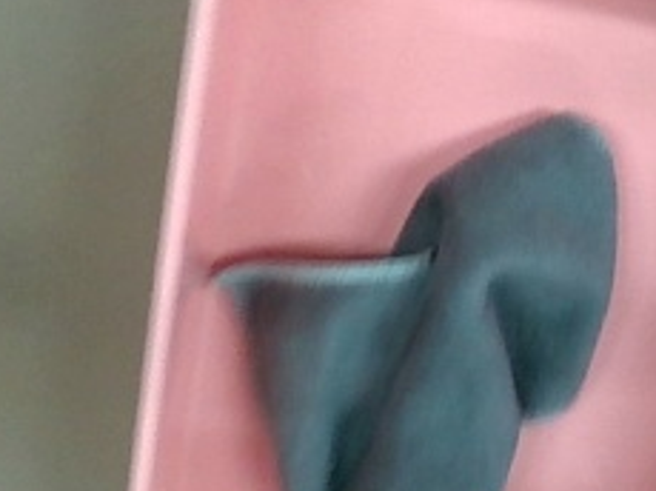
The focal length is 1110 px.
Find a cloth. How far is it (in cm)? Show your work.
Location: (443, 343)
Opposite edges: (274, 437), (615, 271)
Apparent size = √((615 - 274)² + (437 - 271)²) = 379 px
True size ≈ 13.7 cm
Distance from the camera = focal length × true size / apparent size = 1110 × 13.7 / 379 = 40.1 cm
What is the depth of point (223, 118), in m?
0.38
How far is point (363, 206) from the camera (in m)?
0.40
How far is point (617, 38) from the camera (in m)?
0.38
